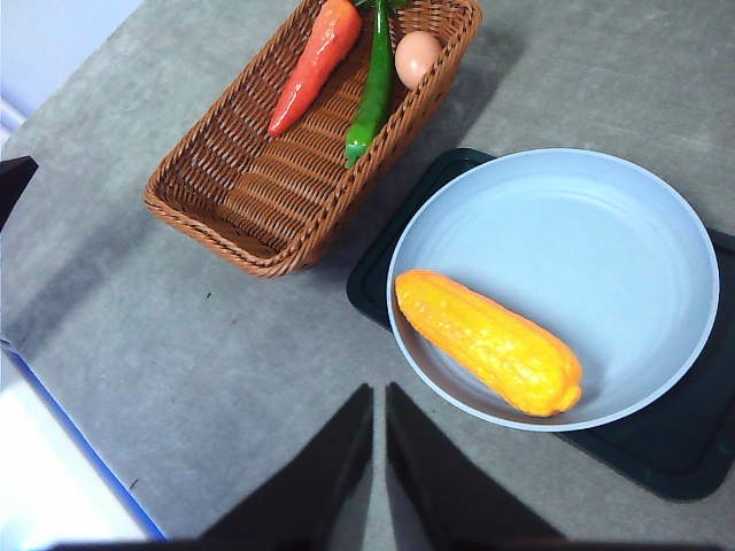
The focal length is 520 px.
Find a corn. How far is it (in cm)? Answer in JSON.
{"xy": [490, 342], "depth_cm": 29.8}
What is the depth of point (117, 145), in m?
0.61
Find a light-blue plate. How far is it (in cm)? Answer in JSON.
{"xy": [620, 219], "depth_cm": 35.0}
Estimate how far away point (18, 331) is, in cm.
51.4
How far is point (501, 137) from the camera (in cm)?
43.1
